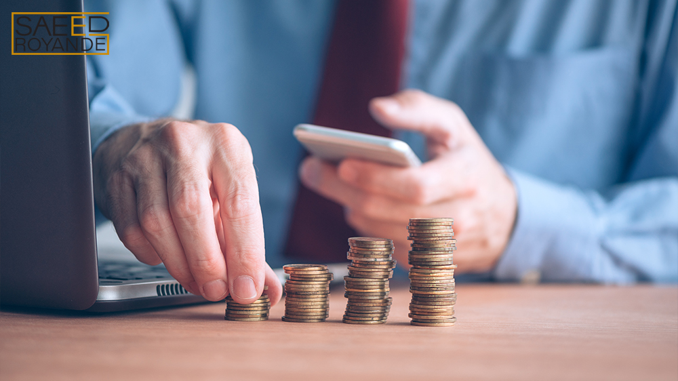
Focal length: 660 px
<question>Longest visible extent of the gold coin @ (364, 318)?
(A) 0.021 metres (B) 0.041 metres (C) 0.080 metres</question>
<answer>A</answer>
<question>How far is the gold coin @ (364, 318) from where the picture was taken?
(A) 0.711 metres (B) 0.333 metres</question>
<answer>B</answer>
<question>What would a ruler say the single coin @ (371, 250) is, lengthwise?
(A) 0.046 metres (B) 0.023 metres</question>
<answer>B</answer>
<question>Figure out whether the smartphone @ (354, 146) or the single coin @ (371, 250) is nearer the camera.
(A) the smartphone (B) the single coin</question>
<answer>B</answer>
